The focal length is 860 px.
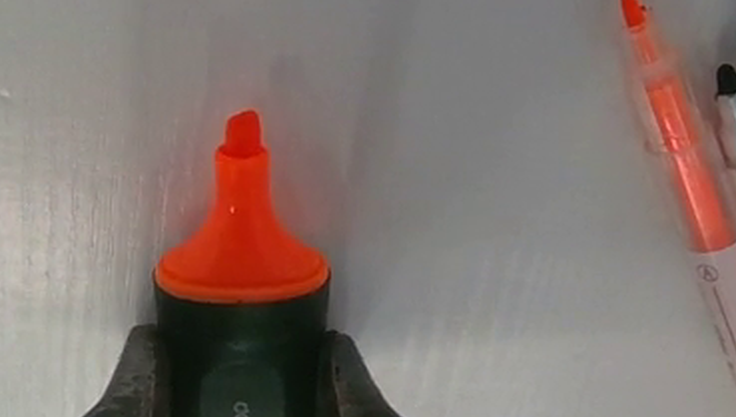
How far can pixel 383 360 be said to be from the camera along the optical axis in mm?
154

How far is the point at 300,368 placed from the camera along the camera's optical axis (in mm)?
133

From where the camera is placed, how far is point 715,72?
13.8 centimetres

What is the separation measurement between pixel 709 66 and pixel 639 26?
0.61 inches

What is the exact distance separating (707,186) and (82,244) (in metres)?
0.100

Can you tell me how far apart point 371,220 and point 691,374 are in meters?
0.069

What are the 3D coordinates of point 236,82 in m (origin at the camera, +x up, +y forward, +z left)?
(0.019, 0.128, 0.020)

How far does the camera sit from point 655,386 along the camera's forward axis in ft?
0.541

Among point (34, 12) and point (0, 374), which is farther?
point (0, 374)

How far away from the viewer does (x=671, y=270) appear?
0.505ft

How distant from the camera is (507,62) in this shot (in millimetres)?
133

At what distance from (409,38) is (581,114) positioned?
3.0 cm

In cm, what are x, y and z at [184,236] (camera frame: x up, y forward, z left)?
(-0.5, 13.8, 3.0)

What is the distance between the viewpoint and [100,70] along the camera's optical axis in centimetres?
12.4

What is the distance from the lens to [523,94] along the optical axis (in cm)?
13.6

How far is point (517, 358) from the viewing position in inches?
6.21

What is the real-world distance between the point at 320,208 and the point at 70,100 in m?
0.042

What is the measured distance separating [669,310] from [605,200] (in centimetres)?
2.7

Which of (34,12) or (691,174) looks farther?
(691,174)

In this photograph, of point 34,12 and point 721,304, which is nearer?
point 34,12

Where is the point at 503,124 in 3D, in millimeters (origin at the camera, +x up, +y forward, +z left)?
(13, 137, -20)
